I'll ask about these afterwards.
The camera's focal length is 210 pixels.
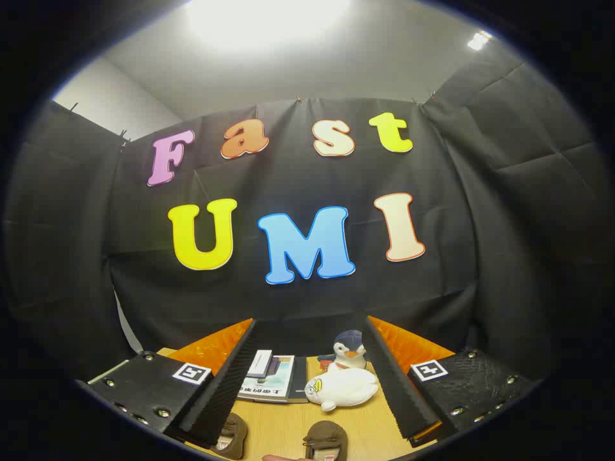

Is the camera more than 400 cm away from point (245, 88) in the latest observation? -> no
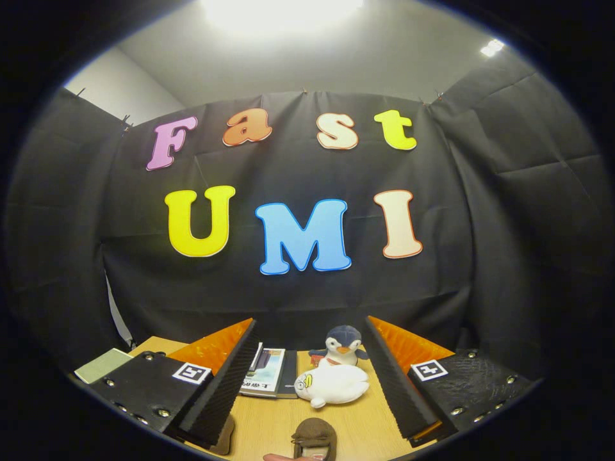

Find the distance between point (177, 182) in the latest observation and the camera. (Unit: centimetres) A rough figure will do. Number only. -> 83
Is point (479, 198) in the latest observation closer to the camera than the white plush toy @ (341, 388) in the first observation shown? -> no
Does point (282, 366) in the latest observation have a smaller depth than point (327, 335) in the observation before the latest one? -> yes
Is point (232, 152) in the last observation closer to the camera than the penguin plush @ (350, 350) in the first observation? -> no
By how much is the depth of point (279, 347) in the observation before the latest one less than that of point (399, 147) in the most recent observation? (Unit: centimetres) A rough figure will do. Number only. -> 13
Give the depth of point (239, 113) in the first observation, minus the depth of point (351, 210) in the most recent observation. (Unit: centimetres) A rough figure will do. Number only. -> 15
